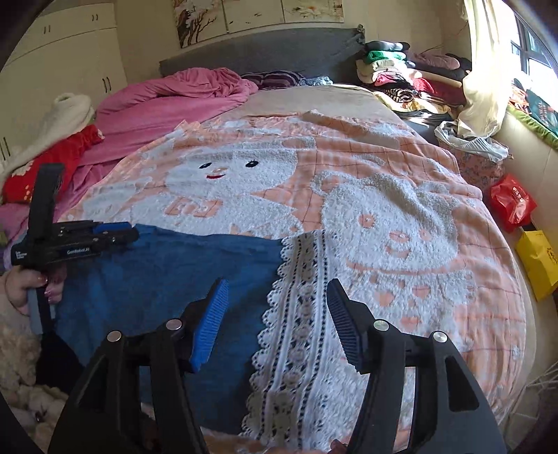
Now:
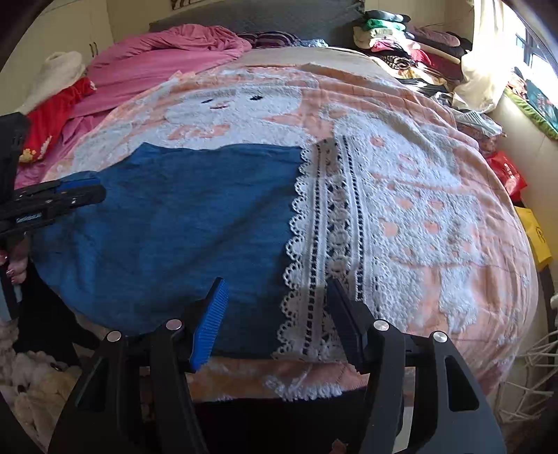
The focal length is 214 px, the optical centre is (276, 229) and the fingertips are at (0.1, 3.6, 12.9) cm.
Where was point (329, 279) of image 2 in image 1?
[283, 387]
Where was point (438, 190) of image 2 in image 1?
[426, 273]
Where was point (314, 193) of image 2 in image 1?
[284, 305]
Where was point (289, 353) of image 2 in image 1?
[248, 437]
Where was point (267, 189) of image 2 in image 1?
[244, 294]
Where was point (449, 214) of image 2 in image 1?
[435, 301]
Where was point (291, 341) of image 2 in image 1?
[250, 428]
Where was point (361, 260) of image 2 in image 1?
[313, 377]
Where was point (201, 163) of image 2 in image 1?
[188, 256]
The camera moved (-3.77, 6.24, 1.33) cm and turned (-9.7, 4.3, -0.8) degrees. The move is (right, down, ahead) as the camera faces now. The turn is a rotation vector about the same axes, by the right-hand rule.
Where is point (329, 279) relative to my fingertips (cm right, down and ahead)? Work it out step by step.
In image 1: (283, 387)
Lens distortion: large, but it mostly cancels out here
Corrected for the turn = (283, 387) rotated by (9.7, -4.3, 0.8) degrees = (265, 337)
Disparity in x = 265 - 329 = -64 px
Pixels from centre = 265 - 276 = -11 px
Depth = (focal length · move right - pixels from centre · move ahead) / disparity = (214 · (-3.77) - (-11) · 1.33) / (-64) = (-806.78 - (-14.63)) / (-64) = -792.15 / (-64) = 12.4 cm
Right of the camera ≈ 3.2 cm
Down from the camera ≈ 3.0 cm
From the fingertips = (right, down, depth) - fingertips = (3.2, 3.0, 12.4) - (0.1, 3.6, 12.9) = (3.1, -0.6, -0.5) cm
If I closed now, would that point be between the fingertips? maybe
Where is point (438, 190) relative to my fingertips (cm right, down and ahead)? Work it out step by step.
In image 1: (426, 273)
Lens distortion: too large to triangulate
Estimated depth ≈ 19.5 cm
Right of the camera ≈ 18.8 cm
Down from the camera ≈ -4.6 cm
From the fingertips = (right, down, depth) - fingertips = (18.8, -4.6, 19.5) - (0.1, 3.6, 12.9) = (18.7, -8.2, 6.6) cm
If I closed now, would that point be between the fingertips? no
